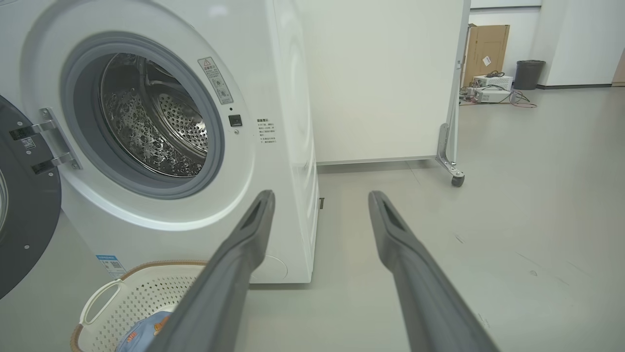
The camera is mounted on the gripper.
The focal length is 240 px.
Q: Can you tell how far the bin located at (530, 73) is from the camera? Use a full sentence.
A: The z-distance from the camera to the bin located at (530, 73) is 2311 mm.
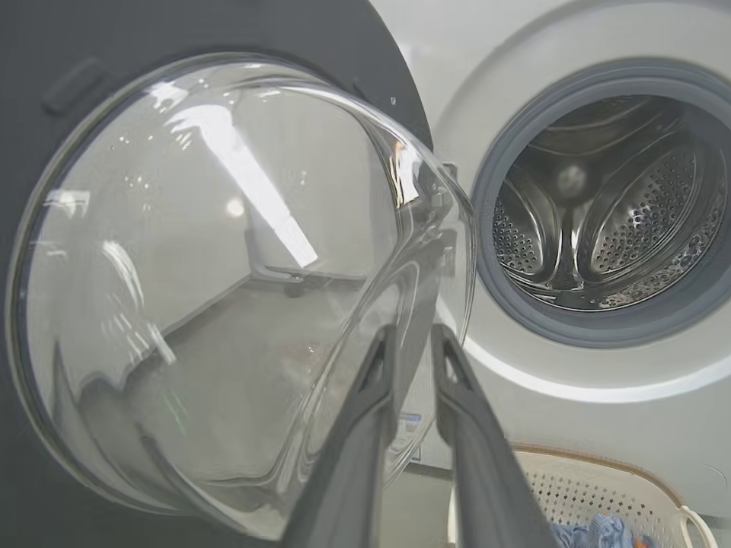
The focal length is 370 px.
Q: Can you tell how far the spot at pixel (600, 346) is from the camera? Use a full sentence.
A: The z-distance from the camera to the spot at pixel (600, 346) is 449 mm.
